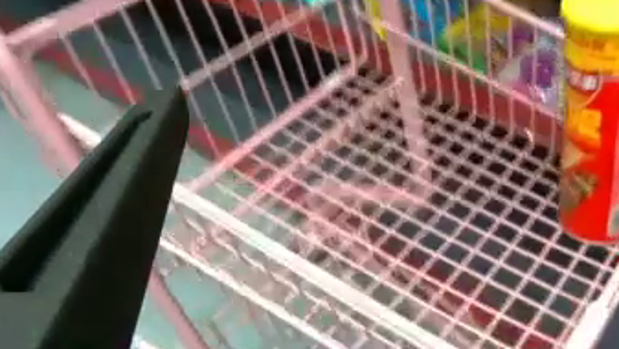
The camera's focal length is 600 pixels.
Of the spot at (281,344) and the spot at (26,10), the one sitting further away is the spot at (26,10).
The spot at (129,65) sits 1.6 m from the camera.
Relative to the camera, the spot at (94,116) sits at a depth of 1.6 m.
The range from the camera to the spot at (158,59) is 1.6 m.
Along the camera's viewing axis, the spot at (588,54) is 0.4 m out.
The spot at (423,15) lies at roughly 0.9 m from the camera.
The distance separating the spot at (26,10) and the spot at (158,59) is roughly 0.7 m.
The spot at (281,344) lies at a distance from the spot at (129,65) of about 0.9 m.
